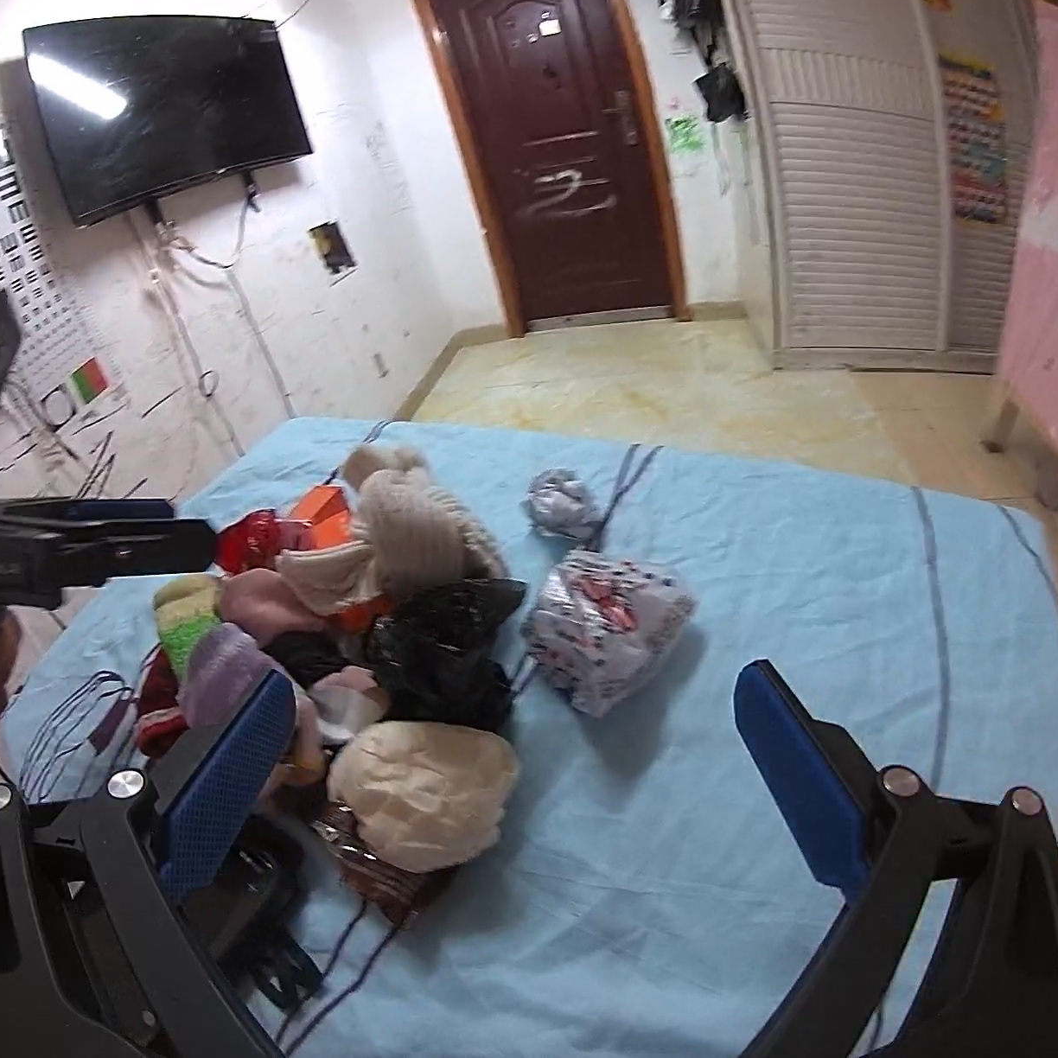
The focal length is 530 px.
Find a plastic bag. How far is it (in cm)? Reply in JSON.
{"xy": [600, 627], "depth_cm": 17.5}
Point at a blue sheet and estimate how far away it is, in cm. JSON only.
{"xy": [643, 908], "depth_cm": 12.6}
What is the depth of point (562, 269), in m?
2.330
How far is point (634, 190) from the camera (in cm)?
199.4
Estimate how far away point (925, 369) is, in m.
1.579
